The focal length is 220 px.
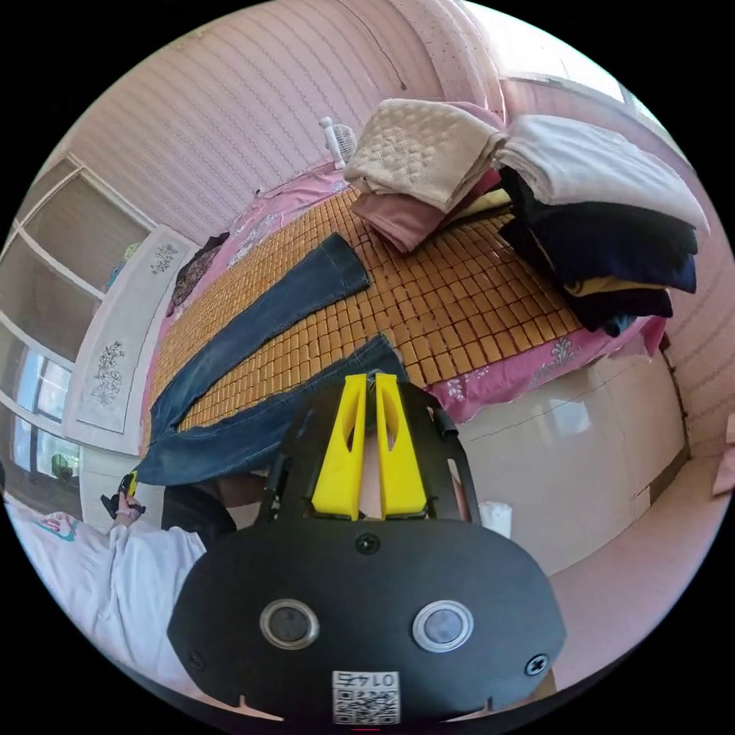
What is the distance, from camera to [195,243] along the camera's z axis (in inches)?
50.62

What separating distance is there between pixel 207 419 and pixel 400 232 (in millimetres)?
581

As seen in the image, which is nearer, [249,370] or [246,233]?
[249,370]

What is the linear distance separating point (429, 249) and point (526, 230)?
6.90 inches

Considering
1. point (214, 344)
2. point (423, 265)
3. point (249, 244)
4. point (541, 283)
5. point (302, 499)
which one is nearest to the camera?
point (302, 499)

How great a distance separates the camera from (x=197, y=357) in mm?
515

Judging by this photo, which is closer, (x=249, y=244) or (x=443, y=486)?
(x=443, y=486)

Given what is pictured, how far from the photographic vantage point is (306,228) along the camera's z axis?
56.8 cm

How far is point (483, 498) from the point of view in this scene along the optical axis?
1.777 ft

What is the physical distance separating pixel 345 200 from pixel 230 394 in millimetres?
651

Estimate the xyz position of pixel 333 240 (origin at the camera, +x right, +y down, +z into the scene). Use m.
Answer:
(-0.081, -0.298, 0.421)

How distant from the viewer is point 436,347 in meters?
0.283

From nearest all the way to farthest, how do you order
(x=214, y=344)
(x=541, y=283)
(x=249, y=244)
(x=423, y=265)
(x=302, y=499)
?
(x=302, y=499) < (x=541, y=283) < (x=423, y=265) < (x=214, y=344) < (x=249, y=244)

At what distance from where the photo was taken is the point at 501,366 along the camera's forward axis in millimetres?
253

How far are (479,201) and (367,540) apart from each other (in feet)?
1.564

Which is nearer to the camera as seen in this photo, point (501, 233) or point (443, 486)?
point (443, 486)

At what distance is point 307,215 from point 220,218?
4.439 ft

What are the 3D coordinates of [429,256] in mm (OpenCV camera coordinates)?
(106, -211, 343)

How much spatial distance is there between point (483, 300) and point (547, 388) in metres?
0.545

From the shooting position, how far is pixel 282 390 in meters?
0.363

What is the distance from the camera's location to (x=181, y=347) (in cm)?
68.8

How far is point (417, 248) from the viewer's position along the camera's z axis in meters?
0.359

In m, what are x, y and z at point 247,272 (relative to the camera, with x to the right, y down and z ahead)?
(-0.424, -0.349, 0.626)
